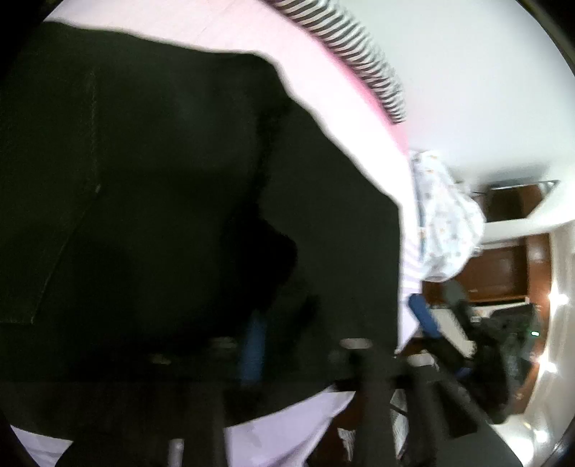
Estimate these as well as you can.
Question: How far away from the viewer does the black pants at (171, 201) sit (centimetres)? Don't guess: give "can't see it" if it isn't shown.
Answer: Roughly 9.3 cm

